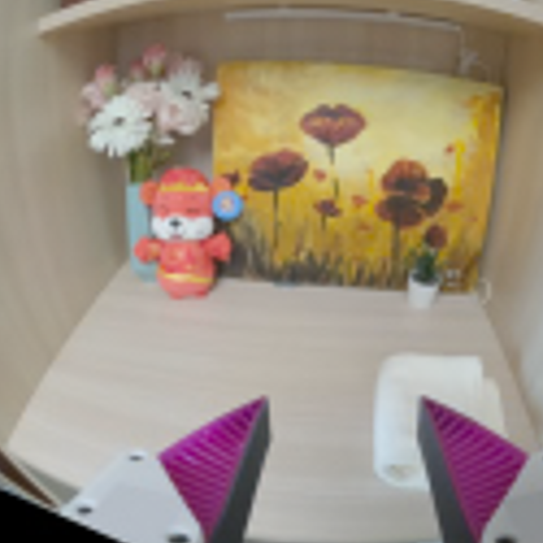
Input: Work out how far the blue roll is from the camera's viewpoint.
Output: I can't answer that: there isn't a blue roll in the photo.
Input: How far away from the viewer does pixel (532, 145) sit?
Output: 43.3 cm
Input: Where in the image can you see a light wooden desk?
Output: (245, 358)
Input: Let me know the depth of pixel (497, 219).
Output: 57.4 cm
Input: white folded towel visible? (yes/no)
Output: Yes
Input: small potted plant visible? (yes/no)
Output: Yes
